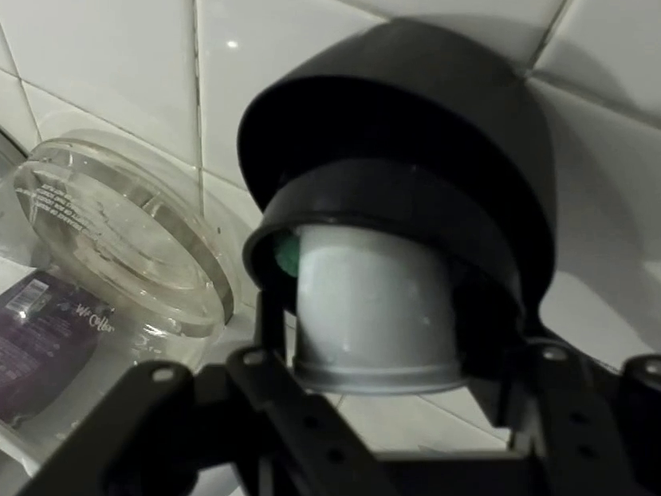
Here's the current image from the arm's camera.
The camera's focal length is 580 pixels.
Measured point to point, the pod at [379, 302] and the smaller dark cup at [383, 190] are 2.7 centimeters apart.
Of the spot at [569, 141] and the pod at [379, 302], the one with the larger depth is the spot at [569, 141].
For the smaller dark cup at [383, 190] versus the spot at [560, 276], closer to the camera is the smaller dark cup at [383, 190].
The z-distance from the camera to the spot at [46, 190] is 30.5 centimeters.
In this image, the depth of the spot at [626, 114] is roughly 16.9 centimeters.
